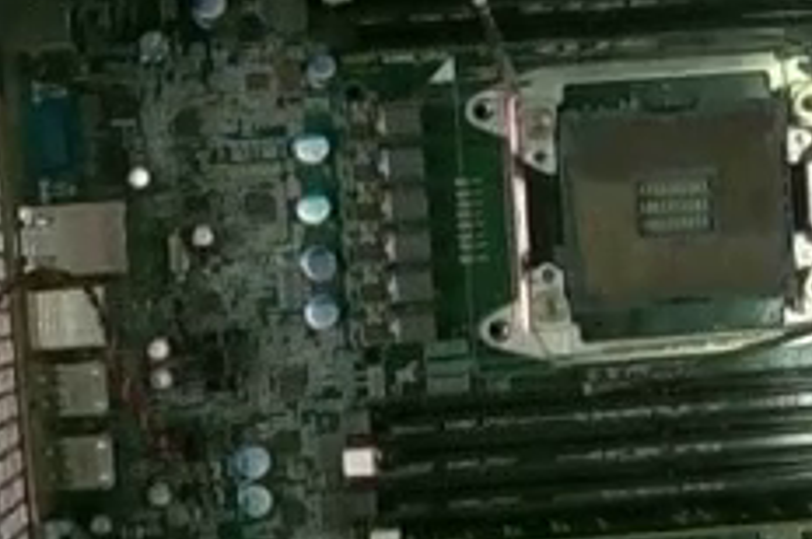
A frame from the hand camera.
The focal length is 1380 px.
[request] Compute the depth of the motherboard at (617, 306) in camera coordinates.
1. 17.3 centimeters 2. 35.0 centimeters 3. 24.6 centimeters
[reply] 2.
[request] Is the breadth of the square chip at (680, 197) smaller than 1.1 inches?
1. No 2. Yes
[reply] 1.
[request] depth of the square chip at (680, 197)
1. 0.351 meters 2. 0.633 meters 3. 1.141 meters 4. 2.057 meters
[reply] 1.
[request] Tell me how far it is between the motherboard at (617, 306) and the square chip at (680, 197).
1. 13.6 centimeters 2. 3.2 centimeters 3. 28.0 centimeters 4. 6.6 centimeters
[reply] 2.
